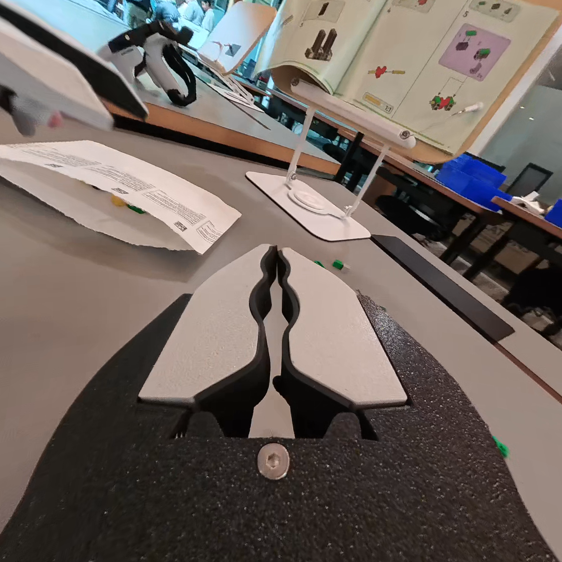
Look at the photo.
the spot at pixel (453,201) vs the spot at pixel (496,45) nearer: spot at pixel (496,45)
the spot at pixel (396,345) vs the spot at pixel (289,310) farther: spot at pixel (289,310)
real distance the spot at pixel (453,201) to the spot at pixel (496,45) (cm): 140.4
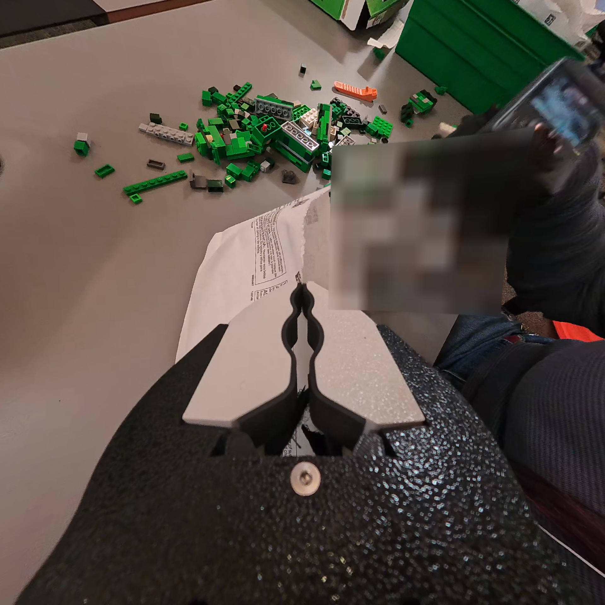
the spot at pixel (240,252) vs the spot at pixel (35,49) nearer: spot at pixel (240,252)
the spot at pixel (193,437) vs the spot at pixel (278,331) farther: spot at pixel (278,331)
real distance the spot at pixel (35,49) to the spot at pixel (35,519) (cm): 46.0
